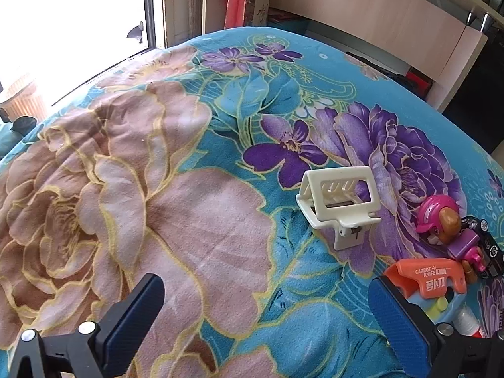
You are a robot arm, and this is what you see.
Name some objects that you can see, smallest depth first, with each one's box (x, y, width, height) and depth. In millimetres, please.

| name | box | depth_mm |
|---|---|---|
| white plastic stand | [296, 166, 85, 84] | 150 |
| pink toy helmet figure | [416, 194, 43, 40] | 160 |

